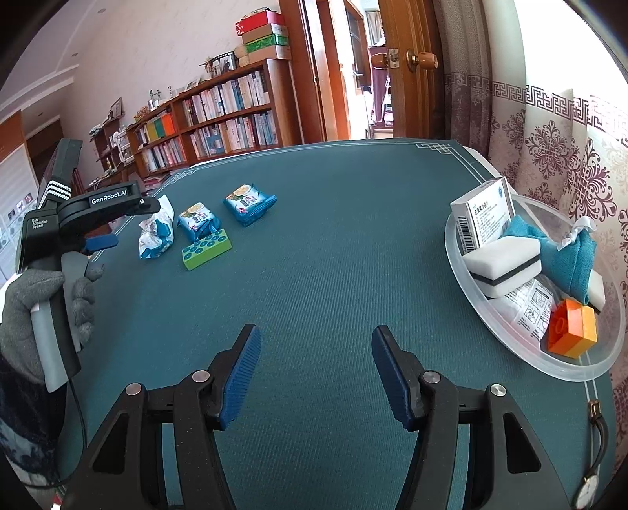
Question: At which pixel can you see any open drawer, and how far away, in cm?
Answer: I can't spot any open drawer.

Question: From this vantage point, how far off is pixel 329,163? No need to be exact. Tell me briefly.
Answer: That's 41 cm.

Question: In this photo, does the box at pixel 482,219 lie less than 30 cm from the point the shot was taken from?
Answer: yes

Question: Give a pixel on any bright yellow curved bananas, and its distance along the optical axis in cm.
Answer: I can't find the bright yellow curved bananas in this picture.

